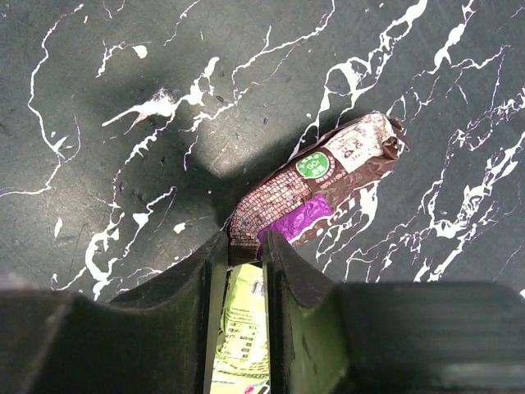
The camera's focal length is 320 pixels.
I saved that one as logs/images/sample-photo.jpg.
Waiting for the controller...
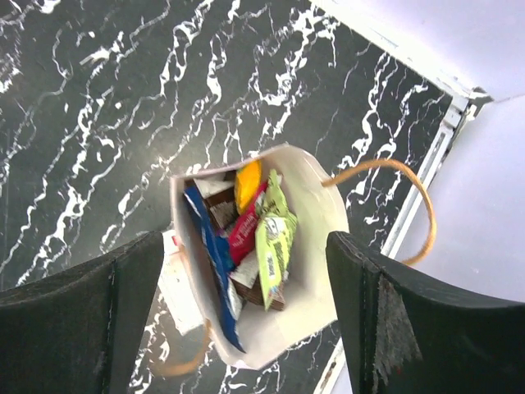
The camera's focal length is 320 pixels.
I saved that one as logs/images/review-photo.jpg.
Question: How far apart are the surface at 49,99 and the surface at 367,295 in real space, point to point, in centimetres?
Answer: ~43.0 cm

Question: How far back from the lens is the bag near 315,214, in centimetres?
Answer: ~28.1 cm

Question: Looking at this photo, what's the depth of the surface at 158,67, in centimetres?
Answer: ~40.6 cm

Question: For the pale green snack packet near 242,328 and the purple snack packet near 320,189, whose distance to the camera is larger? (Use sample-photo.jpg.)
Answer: The pale green snack packet

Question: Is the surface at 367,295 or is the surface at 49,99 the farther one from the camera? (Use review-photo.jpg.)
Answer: The surface at 49,99

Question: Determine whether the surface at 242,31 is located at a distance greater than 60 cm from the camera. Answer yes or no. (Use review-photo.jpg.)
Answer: No

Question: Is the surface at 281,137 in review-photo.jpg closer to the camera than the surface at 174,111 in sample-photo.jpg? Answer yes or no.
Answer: No

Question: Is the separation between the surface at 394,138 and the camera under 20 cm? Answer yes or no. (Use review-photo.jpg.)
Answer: No

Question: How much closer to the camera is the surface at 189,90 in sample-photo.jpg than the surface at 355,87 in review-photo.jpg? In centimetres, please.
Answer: 29.8 cm

